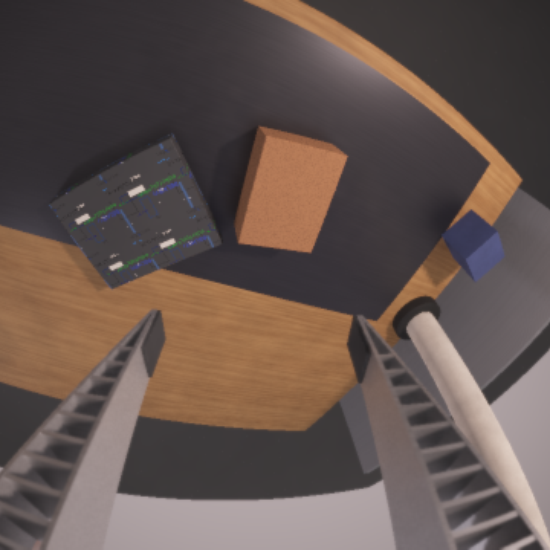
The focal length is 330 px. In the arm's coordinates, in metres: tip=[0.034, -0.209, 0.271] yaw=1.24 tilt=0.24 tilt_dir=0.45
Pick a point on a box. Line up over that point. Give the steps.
Box: pixel (287, 190)
Spot straight below the gripper: (221, 153)
Offset right in the picture ≈ 0.059 m
Offset up in the picture ≈ -0.025 m
Picture right, in the arm's axes = (cos(yaw), sin(yaw)) = (cos(1.24), sin(1.24)) = (0.325, 0.946)
Picture up, in the arm's axes = (-sin(yaw), cos(yaw)) = (-0.946, 0.325)
Move = offset right · picture right + offset up · picture up = 0.059 · (0.325, 0.946) + (-0.025) · (-0.946, 0.325) = (0.043, 0.048) m
Target = tip + move = (0.034, -0.209) + (0.043, 0.048) = (0.077, -0.161) m
Distance to move = √(0.043² + 0.048²) = 0.064 m
Lined up before the move (within 0.02 m)? 0.064 ≥ 0.02, so no
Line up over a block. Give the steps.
Block: pixel (474, 245)
Spot straight below the gripper: (221, 153)
Offset right in the picture ≈ 0.328 m
Offset up in the picture ≈ -0.095 m
Picture right, in the arm's axes = (cos(yaw), sin(yaw)) = (cos(1.24), sin(1.24)) = (0.325, 0.946)
Picture up, in the arm's axes = (-sin(yaw), cos(yaw)) = (-0.946, 0.325)
Move = offset right · picture right + offset up · picture up = 0.328 · (0.325, 0.946) + (-0.095) · (-0.946, 0.325) = (0.196, 0.279) m
Target = tip + move = (0.034, -0.209) + (0.196, 0.279) = (0.230, 0.070) m
Distance to move = √(0.196² + 0.279²) = 0.341 m
Lined up before the move (within 0.02 m)? 0.341 ≥ 0.02, so no
